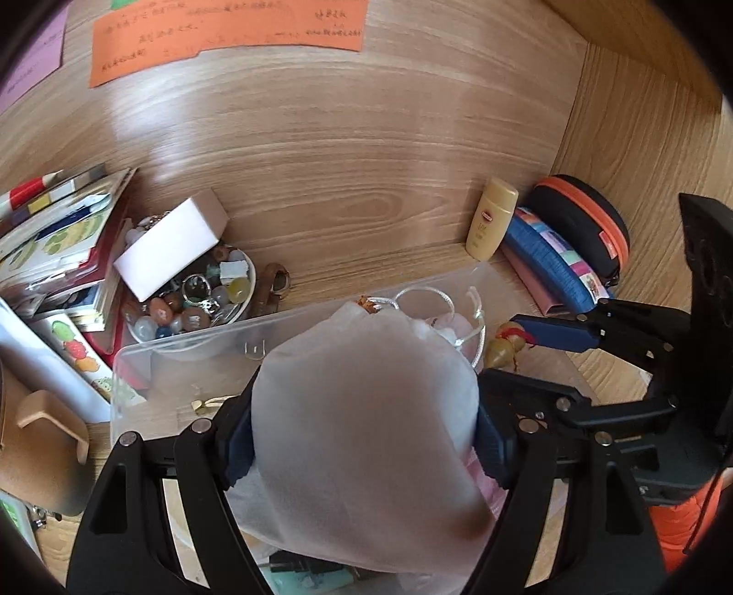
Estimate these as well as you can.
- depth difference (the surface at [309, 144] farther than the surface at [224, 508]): 0.157 m.
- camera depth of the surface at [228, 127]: 0.161 m.
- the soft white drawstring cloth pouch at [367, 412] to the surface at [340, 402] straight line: 0.009 m.
